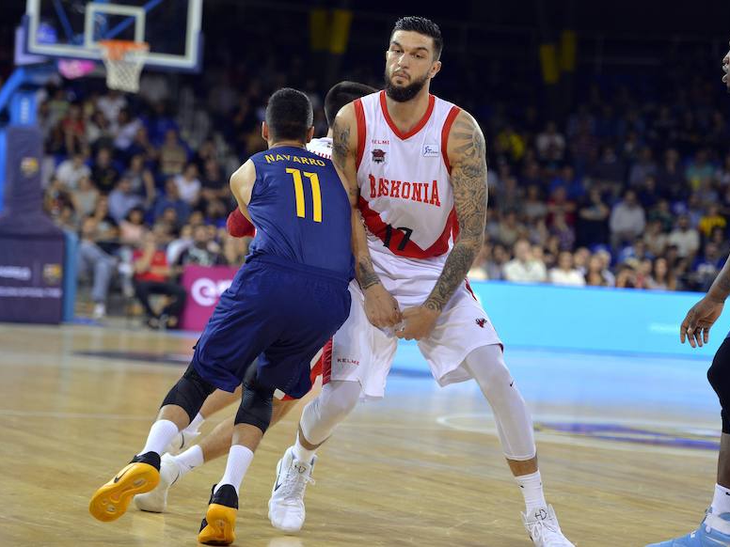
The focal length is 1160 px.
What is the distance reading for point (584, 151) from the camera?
27342 mm

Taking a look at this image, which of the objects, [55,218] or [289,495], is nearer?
[289,495]

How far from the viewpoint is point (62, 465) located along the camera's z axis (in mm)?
6015

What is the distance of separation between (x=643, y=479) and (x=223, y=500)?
3.07 m

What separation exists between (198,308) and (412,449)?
10.7 metres

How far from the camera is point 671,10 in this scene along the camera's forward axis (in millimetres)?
31031

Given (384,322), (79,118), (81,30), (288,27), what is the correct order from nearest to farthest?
(384,322)
(81,30)
(79,118)
(288,27)

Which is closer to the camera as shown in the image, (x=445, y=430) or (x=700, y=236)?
(x=445, y=430)

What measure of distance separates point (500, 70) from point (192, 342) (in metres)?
17.9

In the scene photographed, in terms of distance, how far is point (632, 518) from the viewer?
5.56 metres

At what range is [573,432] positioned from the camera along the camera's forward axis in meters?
8.69

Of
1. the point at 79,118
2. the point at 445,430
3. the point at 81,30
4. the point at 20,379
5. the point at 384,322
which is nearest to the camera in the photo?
the point at 384,322

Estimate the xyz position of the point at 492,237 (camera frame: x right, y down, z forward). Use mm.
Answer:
(2456, -698, 22383)

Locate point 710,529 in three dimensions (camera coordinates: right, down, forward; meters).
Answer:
(1.42, 1.05, 4.76)

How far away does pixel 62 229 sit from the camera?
17.2 meters

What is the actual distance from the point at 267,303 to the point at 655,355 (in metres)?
14.3

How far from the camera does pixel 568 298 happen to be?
59.6ft

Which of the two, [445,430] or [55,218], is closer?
[445,430]

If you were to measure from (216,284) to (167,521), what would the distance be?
1265cm

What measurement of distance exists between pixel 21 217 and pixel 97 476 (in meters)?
11.8

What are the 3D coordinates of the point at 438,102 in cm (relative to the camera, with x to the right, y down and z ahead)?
(33, -77, 522)

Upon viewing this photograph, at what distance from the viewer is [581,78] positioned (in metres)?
30.9

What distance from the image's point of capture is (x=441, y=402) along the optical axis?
409 inches
